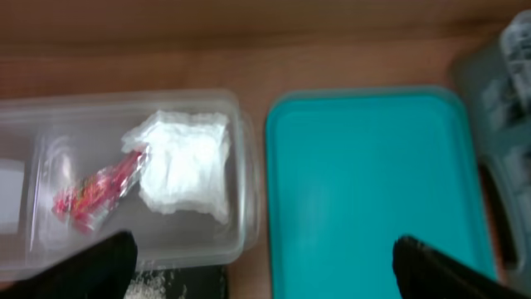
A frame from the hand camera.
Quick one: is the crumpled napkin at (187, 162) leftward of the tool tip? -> yes
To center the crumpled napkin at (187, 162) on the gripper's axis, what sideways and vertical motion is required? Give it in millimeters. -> left 105 mm; down 102 mm
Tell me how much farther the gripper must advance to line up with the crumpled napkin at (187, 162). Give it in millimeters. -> 248 mm
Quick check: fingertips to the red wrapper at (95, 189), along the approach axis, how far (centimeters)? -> 22.5 cm
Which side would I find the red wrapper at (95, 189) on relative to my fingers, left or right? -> left
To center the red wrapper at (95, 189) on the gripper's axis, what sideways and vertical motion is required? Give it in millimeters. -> left 227 mm; down 131 mm
